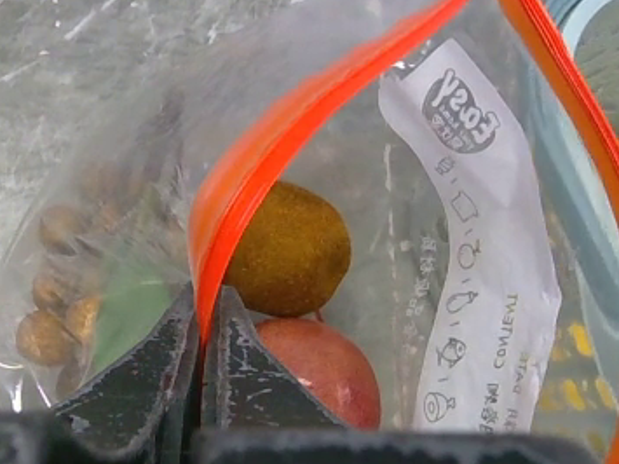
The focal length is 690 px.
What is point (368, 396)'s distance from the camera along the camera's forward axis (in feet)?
0.826

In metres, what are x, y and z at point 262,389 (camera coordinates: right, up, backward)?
(-0.006, -0.020, -0.089)

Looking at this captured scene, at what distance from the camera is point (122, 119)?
0.366 meters

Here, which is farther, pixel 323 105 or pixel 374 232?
pixel 374 232

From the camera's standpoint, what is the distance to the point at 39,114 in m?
0.361

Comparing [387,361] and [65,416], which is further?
[387,361]

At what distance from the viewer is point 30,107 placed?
360 millimetres

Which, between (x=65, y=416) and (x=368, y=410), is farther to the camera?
(x=368, y=410)

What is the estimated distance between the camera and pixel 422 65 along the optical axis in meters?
0.204

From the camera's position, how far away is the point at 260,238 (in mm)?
263

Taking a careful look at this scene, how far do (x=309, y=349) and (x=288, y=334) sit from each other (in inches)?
0.42

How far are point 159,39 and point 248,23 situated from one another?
5.6 centimetres

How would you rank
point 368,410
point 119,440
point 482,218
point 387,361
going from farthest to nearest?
point 387,361, point 368,410, point 482,218, point 119,440

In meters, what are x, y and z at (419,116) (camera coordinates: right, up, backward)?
(0.033, 0.036, -0.214)

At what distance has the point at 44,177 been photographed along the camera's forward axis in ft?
1.154

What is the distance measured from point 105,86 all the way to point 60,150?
0.047m

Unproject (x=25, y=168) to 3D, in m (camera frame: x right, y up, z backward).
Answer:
(-0.152, 0.034, -0.350)

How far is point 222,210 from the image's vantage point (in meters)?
0.122

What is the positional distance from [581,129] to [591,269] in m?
0.062

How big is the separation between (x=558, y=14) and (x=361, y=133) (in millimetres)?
179

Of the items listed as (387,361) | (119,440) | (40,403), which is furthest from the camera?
(387,361)

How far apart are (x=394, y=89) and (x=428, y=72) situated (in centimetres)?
1.2

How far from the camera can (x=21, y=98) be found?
0.360 metres
